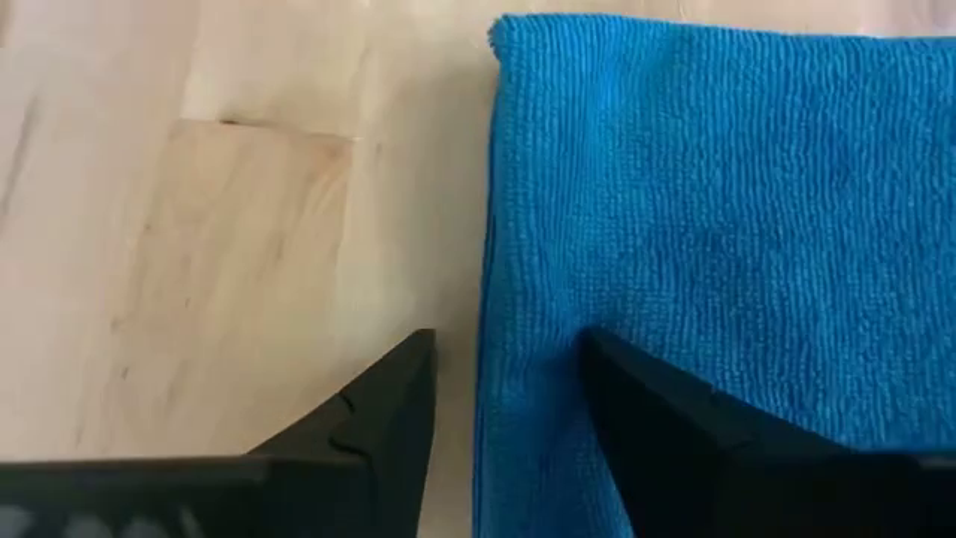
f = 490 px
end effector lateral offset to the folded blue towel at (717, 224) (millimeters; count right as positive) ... 39
